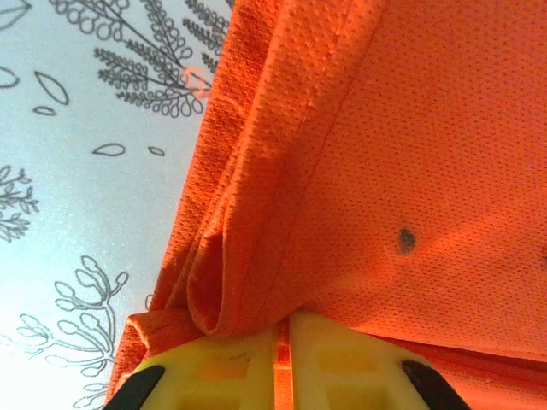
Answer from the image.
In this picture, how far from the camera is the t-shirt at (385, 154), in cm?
The depth is 7.8 centimetres.

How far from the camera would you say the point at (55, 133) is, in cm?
The point at (55, 133) sits about 6.4 centimetres away.

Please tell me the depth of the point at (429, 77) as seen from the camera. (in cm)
It's about 7.3 centimetres away.

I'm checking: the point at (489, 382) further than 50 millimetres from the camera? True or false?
true

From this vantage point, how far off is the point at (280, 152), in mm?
I'd say 70 millimetres.

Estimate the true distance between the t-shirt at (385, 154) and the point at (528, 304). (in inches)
~2.9 inches

